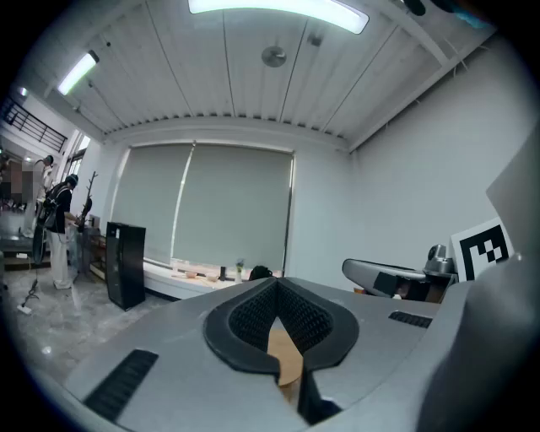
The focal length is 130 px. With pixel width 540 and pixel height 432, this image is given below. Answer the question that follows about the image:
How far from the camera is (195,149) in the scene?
6.012 ft

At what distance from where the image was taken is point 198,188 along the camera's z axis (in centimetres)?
177.6

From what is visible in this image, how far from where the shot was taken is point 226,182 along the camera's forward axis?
1840 mm

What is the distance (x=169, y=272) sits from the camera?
153.3cm

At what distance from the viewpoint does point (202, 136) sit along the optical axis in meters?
1.718

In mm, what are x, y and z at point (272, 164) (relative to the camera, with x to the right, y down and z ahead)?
(-6, -804, 1969)

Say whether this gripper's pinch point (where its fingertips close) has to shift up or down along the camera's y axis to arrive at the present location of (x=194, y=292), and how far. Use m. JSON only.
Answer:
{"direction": "down", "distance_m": 1.010}

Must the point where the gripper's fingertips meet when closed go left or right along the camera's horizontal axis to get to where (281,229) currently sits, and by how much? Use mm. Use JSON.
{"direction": "right", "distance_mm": 112}

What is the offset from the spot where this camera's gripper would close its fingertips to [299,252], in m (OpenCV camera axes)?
(0.357, 0.479, 1.577)

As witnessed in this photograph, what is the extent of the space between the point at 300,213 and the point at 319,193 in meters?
0.436

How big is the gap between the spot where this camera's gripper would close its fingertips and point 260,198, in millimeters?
1803

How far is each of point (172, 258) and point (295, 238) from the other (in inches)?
74.43

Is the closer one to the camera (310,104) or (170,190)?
(310,104)

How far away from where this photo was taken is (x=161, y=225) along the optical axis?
1.632 metres

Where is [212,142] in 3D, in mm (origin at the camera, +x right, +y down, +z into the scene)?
(-1012, -1192, 1830)

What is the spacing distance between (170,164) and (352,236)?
3.232 m

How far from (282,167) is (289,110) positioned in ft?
2.871

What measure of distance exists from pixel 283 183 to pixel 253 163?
1.873ft

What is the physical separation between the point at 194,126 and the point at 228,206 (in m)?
1.437

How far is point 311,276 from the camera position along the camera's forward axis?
1666mm

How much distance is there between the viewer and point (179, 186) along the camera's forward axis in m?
1.737

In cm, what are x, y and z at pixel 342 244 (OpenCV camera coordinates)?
(105.2, 46.5, 178.6)

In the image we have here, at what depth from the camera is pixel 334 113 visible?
4.715ft

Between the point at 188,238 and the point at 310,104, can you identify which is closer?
the point at 310,104
